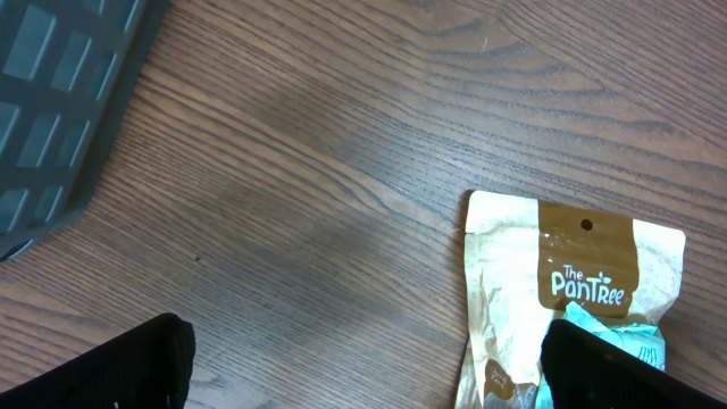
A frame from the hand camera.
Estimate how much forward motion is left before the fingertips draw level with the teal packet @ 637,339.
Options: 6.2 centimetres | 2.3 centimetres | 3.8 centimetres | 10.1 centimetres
10.1 centimetres
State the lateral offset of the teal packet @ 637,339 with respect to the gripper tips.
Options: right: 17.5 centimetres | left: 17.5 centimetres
right: 17.5 centimetres
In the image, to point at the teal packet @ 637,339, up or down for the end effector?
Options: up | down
down
